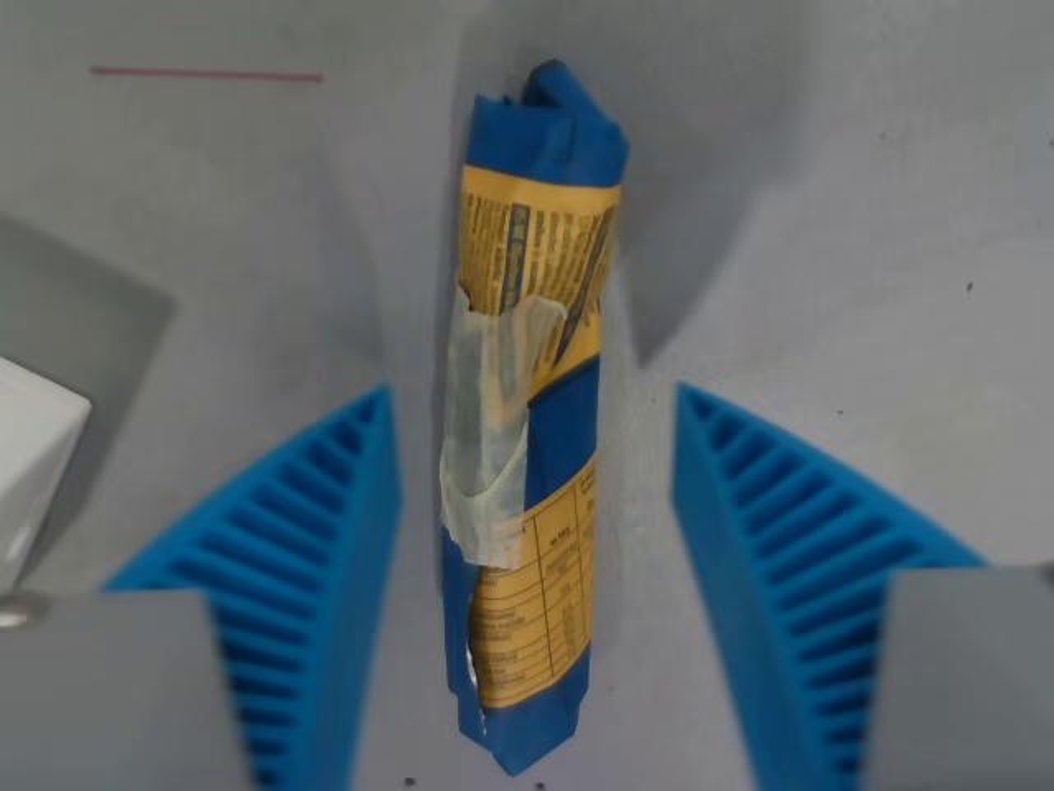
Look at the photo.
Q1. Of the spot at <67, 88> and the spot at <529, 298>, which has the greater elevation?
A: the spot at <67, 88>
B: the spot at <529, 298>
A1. B

